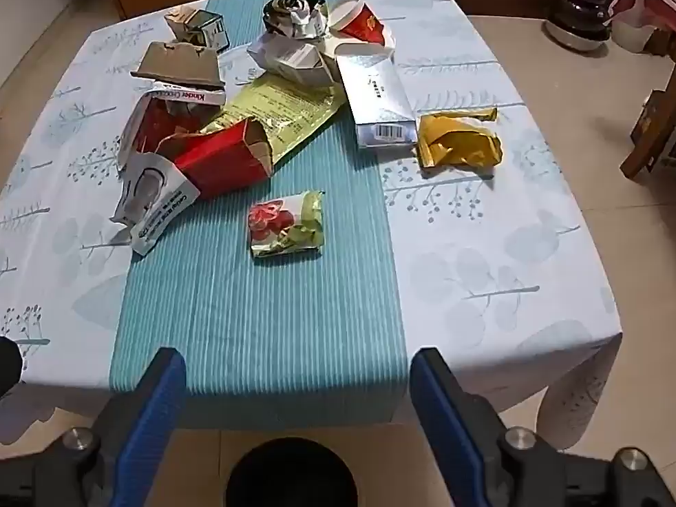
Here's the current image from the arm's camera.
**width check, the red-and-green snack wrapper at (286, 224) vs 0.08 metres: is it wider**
Nope

